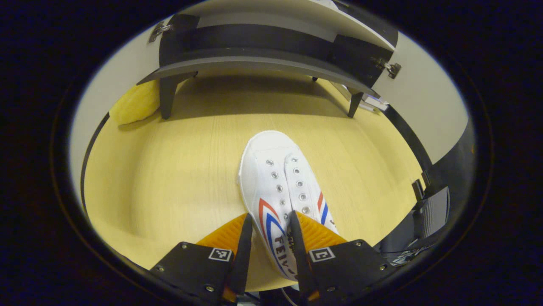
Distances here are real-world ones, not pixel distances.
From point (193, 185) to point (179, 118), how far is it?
15.7 centimetres

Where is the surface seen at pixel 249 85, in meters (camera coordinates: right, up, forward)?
(-0.061, 0.214, 0.322)

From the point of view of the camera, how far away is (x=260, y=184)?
14.8cm

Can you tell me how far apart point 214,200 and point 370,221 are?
273mm

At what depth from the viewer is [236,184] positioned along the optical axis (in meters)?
0.173

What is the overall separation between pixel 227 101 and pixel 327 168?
0.253 metres

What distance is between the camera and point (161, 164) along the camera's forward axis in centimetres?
15.9

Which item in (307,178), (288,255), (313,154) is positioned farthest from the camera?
(313,154)

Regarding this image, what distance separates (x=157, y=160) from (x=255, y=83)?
33.2 centimetres

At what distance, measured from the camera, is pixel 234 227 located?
0.356ft

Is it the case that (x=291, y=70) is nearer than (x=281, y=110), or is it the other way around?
(x=291, y=70)

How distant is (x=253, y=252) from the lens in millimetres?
125

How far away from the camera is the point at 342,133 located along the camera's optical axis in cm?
29.4

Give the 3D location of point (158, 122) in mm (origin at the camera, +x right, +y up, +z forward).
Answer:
(-230, 76, 197)

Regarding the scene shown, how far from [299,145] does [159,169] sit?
0.239m

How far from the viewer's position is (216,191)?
161 millimetres

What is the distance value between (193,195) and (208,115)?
16.7 cm

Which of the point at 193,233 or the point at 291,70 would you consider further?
the point at 291,70

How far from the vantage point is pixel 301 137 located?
0.251 m

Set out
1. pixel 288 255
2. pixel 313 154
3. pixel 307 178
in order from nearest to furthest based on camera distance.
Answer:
1. pixel 288 255
2. pixel 307 178
3. pixel 313 154

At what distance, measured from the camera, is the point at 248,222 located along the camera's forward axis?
12.2 centimetres

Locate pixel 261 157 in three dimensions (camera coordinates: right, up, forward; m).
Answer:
(-0.012, -0.003, 0.170)

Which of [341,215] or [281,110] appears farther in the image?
[281,110]
